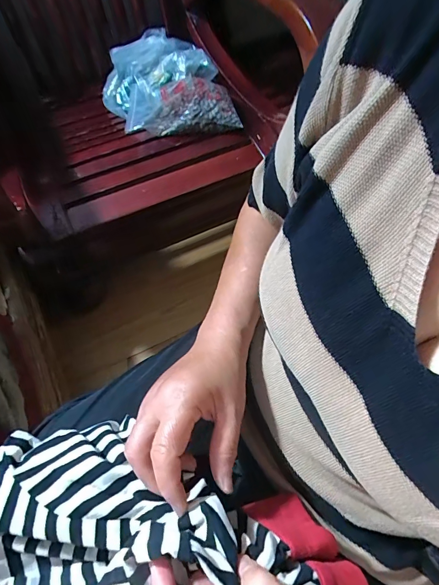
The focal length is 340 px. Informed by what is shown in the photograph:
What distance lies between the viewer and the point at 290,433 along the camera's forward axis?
0.30 meters

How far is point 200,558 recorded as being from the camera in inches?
8.33

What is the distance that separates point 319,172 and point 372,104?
0.05 metres

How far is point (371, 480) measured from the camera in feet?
0.76

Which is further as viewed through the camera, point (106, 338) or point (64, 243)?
point (106, 338)

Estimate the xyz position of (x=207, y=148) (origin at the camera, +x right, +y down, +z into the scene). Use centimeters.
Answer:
(-2.4, -29.1, 69.5)

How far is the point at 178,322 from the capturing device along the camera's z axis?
2.963ft

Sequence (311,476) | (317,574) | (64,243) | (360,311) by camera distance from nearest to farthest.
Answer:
(360,311) → (317,574) → (311,476) → (64,243)

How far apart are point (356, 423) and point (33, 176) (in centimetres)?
90.4

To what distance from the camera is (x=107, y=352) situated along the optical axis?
2.719 feet

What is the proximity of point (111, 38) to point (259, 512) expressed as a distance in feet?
2.93

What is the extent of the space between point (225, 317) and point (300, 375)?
4.26 inches

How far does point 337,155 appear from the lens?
0.21 meters

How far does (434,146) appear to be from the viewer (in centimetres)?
17.8

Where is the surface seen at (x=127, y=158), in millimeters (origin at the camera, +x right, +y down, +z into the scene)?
(-186, -271, 695)

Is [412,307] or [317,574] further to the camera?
[317,574]

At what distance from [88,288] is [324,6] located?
745mm

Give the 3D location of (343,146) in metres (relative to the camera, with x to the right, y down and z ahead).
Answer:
(0.076, -0.089, 0.211)

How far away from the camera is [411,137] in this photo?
0.19m

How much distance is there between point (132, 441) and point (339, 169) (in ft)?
0.81

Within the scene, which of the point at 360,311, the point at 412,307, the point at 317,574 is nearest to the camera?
the point at 412,307

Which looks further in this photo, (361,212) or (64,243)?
(64,243)

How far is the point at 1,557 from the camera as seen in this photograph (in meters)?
0.29
